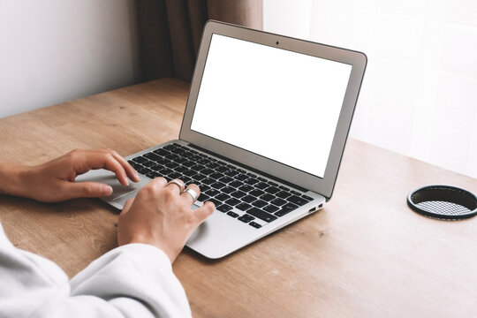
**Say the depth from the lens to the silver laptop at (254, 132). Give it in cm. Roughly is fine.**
Roughly 112 cm

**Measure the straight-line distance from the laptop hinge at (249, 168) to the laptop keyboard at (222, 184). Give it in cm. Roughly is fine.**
Roughly 6 cm

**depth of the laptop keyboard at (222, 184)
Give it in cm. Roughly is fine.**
Roughly 108 cm

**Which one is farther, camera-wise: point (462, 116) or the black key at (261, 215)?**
Point (462, 116)

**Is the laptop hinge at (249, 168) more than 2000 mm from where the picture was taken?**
No

